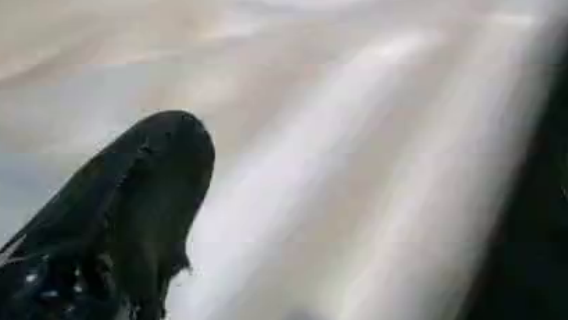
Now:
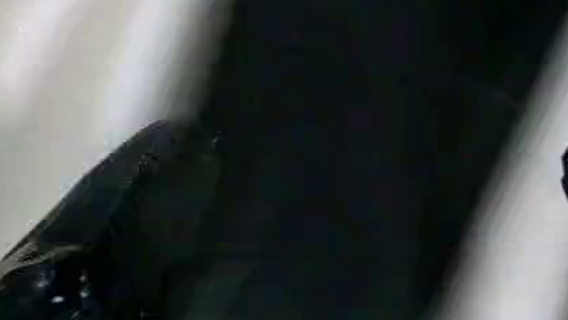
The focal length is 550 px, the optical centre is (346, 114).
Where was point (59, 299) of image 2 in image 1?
on the gripper
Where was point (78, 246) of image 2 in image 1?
on the gripper
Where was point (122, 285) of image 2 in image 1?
on the gripper
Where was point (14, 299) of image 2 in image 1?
on the gripper
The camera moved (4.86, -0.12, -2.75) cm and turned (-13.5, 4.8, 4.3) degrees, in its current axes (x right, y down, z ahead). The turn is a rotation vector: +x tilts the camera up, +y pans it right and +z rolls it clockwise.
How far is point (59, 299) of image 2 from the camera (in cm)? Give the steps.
Match in image 1: it moves with the camera, so can't triangulate
Estimated depth ≈ 5.6 cm
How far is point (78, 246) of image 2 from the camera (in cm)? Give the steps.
Match in image 1: it moves with the camera, so can't triangulate
Estimated depth ≈ 6.0 cm
